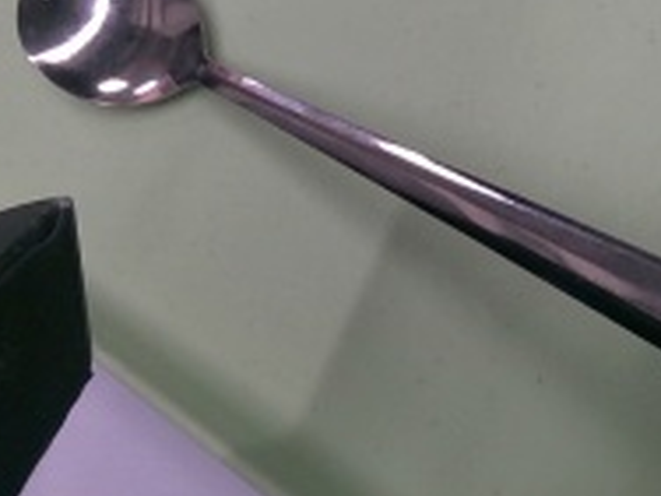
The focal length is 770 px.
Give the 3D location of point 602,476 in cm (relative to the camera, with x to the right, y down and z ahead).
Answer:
(4.0, 3.3, 11.4)

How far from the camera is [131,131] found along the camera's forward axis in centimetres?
16.7

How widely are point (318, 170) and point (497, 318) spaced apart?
0.044 m

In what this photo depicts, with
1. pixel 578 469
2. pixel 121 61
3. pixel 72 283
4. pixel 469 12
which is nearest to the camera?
pixel 72 283

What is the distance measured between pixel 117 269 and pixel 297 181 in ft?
0.146

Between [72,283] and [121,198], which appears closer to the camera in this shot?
[72,283]

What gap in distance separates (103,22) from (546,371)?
11.6 cm

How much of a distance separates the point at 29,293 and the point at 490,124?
80mm

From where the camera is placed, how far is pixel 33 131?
18.0 centimetres

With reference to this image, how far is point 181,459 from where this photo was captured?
0.487 feet

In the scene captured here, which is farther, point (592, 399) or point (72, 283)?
point (592, 399)

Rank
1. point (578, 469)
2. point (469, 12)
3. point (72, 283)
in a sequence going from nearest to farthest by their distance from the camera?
1. point (72, 283)
2. point (578, 469)
3. point (469, 12)

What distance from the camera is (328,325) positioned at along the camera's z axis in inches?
5.42

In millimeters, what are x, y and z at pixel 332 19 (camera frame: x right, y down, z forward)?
(0, -45, 149)

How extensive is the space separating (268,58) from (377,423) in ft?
0.246

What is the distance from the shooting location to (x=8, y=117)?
0.607ft

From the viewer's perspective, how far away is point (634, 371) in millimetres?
114

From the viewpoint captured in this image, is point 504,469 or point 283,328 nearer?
point 504,469

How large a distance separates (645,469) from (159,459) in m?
0.088

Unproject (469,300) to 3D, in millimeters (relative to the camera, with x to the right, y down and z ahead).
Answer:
(23, 9, 127)

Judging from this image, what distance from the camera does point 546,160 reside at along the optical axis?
0.410ft

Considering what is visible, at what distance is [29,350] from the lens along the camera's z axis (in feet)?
0.276

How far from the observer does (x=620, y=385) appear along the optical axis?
0.114 m
